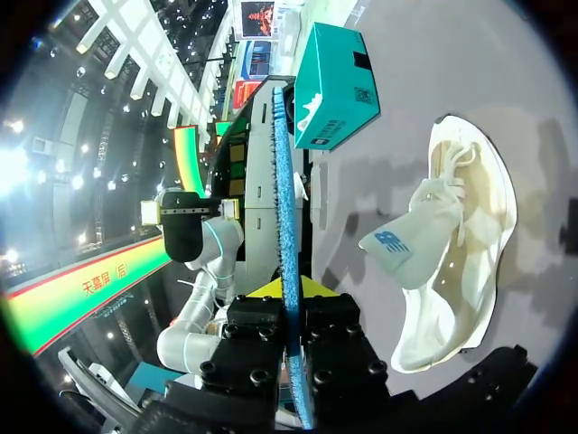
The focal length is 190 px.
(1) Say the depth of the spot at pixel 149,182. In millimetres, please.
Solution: 5133 millimetres or so.
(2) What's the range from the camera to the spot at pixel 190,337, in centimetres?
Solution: I'd estimate 35.0 centimetres.
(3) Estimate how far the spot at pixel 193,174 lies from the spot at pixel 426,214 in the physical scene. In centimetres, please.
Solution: Roughly 703.0 centimetres.
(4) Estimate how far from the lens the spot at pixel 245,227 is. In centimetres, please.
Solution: It's 259.8 centimetres away.
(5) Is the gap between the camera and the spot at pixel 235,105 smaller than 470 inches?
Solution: yep
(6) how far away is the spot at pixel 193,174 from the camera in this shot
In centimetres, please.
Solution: Approximately 605.0 centimetres.
